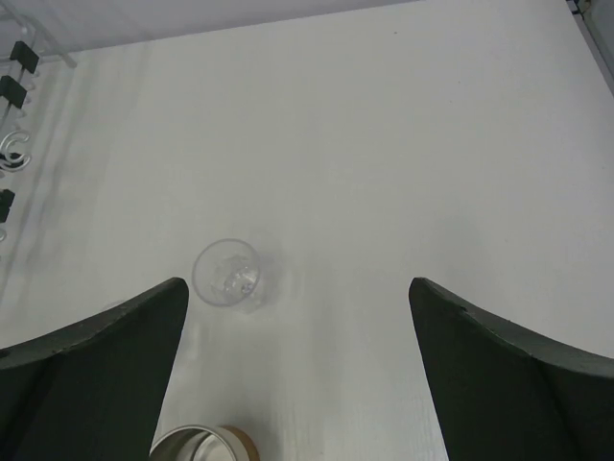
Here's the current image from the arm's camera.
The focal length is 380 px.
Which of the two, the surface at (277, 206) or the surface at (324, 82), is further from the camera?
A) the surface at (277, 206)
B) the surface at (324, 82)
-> B
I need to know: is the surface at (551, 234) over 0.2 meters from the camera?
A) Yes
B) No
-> A
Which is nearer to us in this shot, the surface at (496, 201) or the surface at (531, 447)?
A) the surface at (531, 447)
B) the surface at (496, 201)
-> A
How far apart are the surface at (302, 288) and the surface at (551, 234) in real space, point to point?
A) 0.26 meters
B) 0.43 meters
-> A
